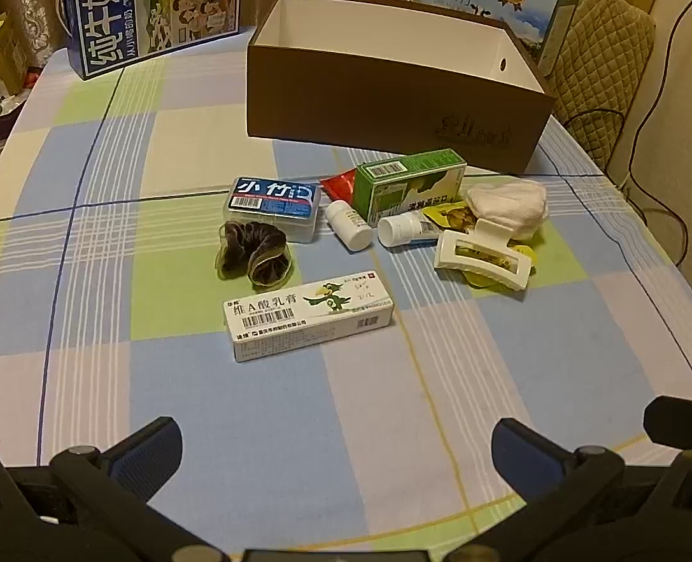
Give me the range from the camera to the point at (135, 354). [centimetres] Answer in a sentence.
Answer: The point at (135, 354) is at a depth of 33.4 centimeters.
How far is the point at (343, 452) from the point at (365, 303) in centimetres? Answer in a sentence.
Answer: A string stretched from the point at (343, 452) to the point at (365, 303) would measure 11.4 centimeters.
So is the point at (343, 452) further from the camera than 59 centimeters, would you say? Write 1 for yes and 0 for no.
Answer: 0
